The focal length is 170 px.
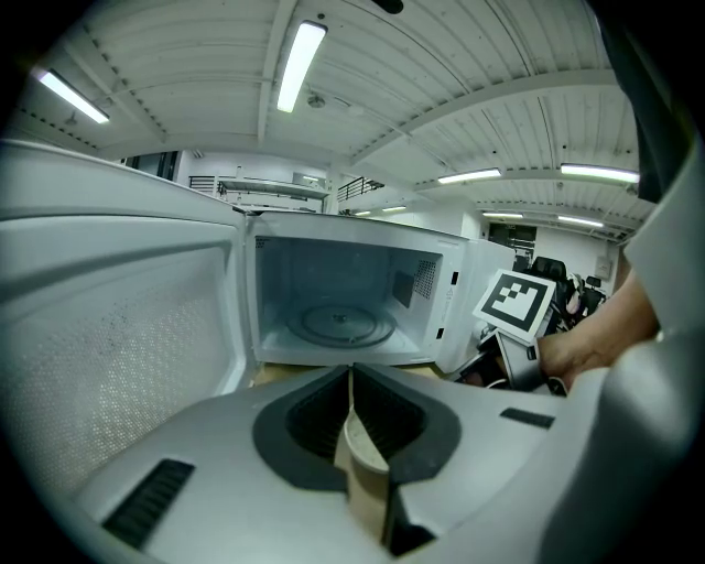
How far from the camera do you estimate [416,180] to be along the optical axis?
3.87 meters

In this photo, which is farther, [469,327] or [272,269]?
[272,269]

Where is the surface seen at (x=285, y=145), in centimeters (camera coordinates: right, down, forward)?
(-126.3, -263.7, 251.8)

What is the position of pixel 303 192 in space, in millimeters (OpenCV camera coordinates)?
(-870, -1644, 2709)

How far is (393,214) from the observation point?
5354 mm

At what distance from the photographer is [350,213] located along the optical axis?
5.17 metres

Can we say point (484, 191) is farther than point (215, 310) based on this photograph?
Yes

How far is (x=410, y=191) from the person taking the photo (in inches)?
161.45

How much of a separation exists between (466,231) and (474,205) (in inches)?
37.54

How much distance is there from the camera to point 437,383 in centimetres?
6.7

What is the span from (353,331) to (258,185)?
117.76 inches

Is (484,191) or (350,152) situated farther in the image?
(484,191)

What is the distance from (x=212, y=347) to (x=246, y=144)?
3792 millimetres

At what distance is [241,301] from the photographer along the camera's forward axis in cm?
19.5

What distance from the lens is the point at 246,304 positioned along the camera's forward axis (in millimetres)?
207

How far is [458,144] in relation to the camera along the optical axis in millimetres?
2037

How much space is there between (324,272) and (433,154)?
3.57 metres
